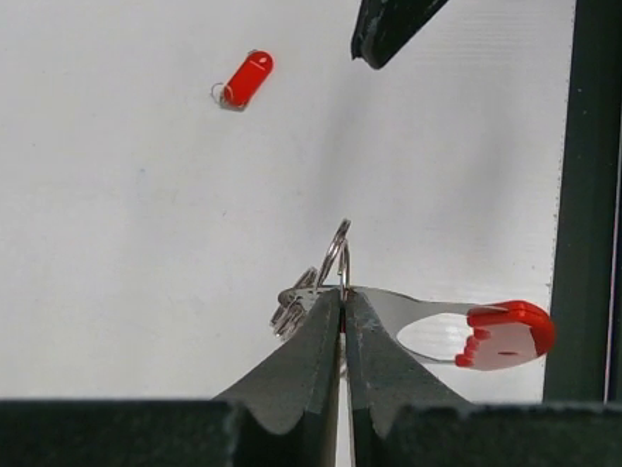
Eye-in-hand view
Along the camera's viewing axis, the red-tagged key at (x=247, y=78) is 0.419 meters out.
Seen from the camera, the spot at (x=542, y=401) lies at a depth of 0.318 meters.
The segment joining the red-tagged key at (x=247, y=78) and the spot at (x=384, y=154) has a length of 0.122 meters.
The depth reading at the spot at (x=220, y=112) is 0.425 meters.
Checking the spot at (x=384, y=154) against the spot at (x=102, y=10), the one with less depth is the spot at (x=384, y=154).
